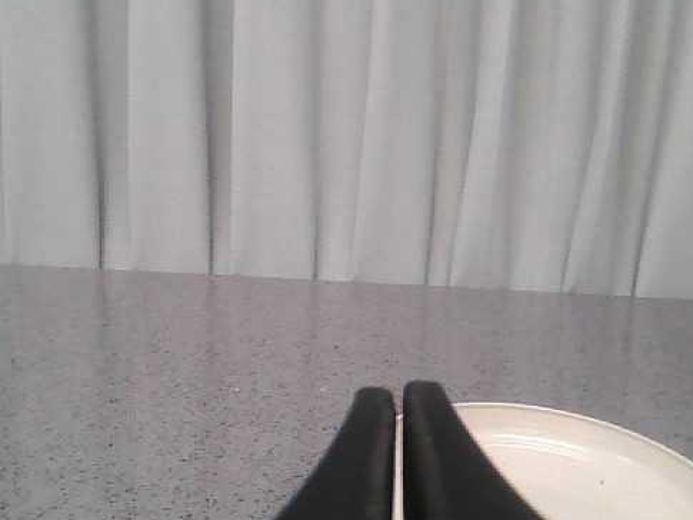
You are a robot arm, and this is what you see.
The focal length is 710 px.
- Find the depth of the white plate. [centimetres]
- roughly 37.6 centimetres
- Along the gripper frame's vertical axis, how far is the white plate from where the gripper points? [centimetres]
- down 18.6 centimetres
- how far sideways is the white plate from the tool tip
[centimetres]
- right 12.4 centimetres
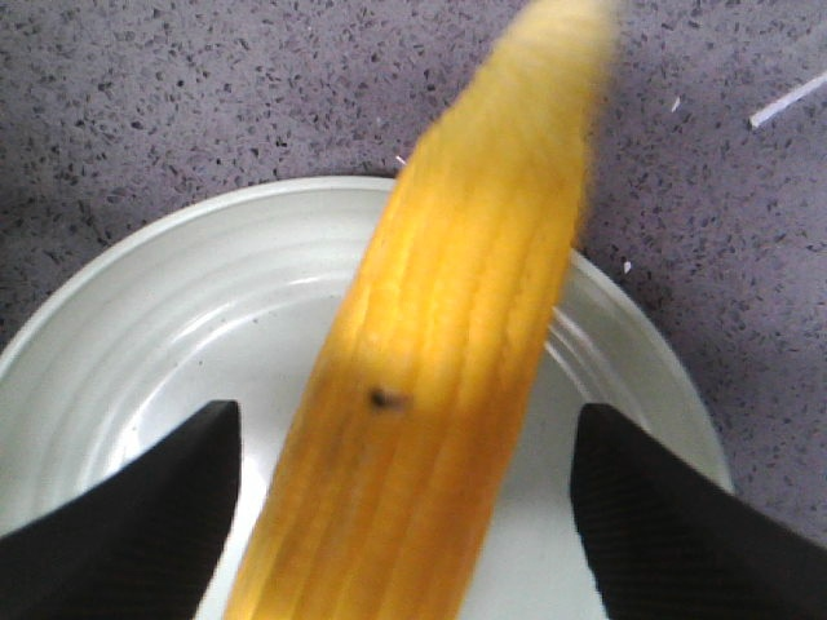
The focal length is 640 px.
- Find the depth of the blurred cob. [centimetres]
- roughly 13.8 centimetres
- Along the gripper frame's vertical axis, how far is the blurred cob from where the gripper points? [centimetres]
- up 0.7 centimetres
- how far sideways is the blurred cob from the tool tip
[centimetres]
- right 0.8 centimetres
